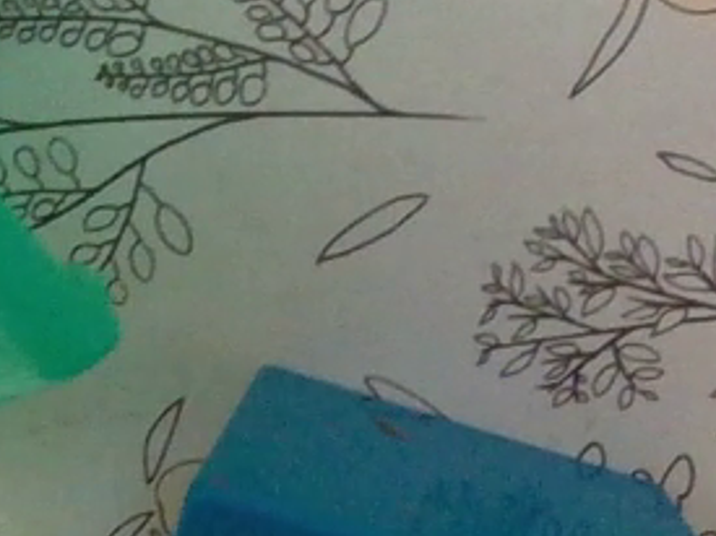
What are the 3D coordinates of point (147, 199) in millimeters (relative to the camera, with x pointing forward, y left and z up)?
(91, 19, 6)

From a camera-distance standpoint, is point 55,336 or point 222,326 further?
point 222,326

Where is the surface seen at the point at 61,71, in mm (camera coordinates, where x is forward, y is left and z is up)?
(90, 26, 17)

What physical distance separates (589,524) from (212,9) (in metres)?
0.053

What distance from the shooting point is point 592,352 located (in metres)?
0.091

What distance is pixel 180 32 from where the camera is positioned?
0.089 metres

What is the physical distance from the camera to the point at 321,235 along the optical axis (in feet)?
0.297

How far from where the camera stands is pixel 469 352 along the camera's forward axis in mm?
91

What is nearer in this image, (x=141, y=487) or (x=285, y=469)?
(x=285, y=469)

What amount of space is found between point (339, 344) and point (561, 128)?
2.7cm

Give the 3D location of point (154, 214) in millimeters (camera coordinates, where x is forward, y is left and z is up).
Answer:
(91, 18, 5)

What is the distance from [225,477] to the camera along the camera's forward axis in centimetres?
6.9

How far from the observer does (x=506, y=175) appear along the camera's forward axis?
3.50 inches

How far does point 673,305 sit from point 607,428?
0.49 inches

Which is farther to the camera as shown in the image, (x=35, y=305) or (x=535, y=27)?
(x=535, y=27)

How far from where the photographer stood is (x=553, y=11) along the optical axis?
0.087 meters

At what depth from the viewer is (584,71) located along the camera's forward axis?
0.087 metres

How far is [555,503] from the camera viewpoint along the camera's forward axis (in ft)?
0.265

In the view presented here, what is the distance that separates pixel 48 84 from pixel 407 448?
0.044 metres

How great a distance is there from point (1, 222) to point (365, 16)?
0.147 ft
